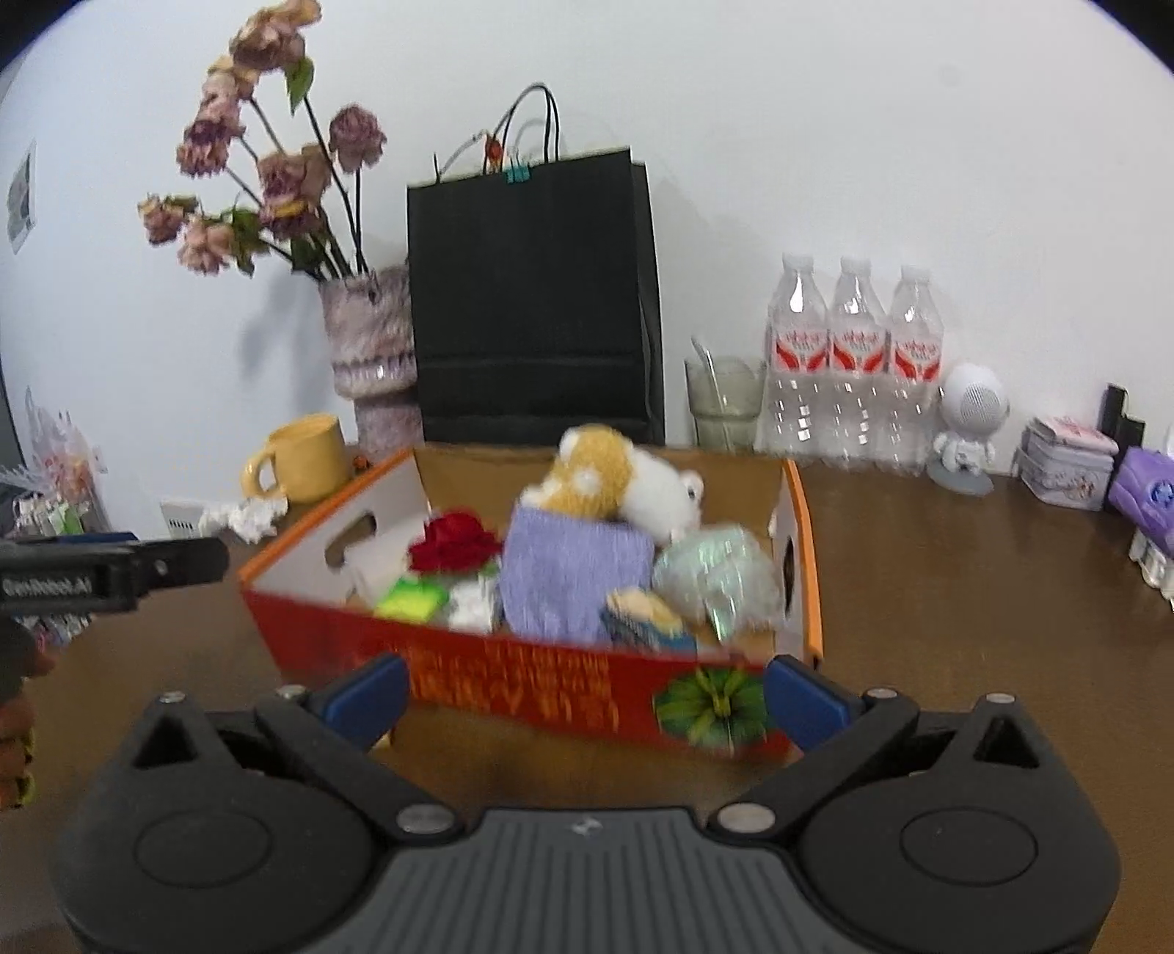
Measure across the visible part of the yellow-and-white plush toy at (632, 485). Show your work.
Actual span ≈ 11.2 cm
Endpoints: (555, 463), (700, 505)
Span in the image = √((700 − 555)² + (505 − 463)²) = 151 px
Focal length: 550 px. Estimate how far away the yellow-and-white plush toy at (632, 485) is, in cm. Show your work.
Distance = focal length × actual span / span in the image = 550 × 11.2 / 151 = 40.8 cm
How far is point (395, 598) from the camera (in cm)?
33.3
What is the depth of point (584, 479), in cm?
38.2
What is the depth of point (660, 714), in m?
0.241
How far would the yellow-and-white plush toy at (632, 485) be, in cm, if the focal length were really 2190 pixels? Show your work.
Distance = focal length × actual span / span in the image = 2190 × 11.2 / 151 = 162.4 cm
